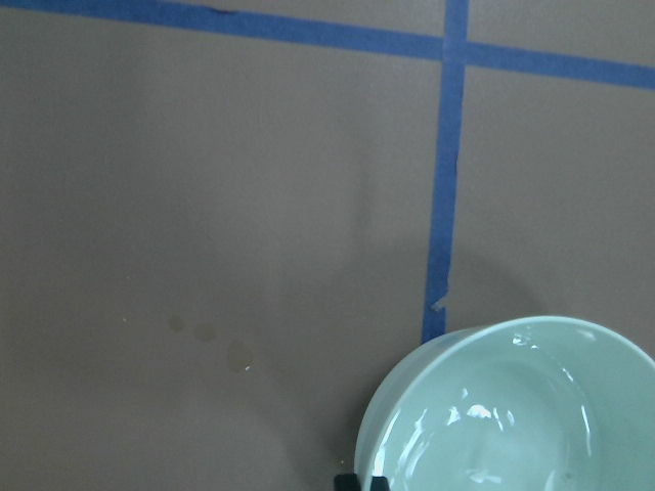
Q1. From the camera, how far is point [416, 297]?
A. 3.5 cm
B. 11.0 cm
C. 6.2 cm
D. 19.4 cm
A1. D. 19.4 cm

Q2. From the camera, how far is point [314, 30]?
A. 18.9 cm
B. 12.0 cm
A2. A. 18.9 cm

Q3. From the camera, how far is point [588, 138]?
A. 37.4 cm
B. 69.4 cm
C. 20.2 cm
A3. C. 20.2 cm

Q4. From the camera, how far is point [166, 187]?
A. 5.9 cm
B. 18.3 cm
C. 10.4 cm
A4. B. 18.3 cm

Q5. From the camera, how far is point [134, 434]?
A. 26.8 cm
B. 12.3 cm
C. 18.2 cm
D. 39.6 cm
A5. C. 18.2 cm

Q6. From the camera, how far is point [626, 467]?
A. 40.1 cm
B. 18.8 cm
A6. B. 18.8 cm

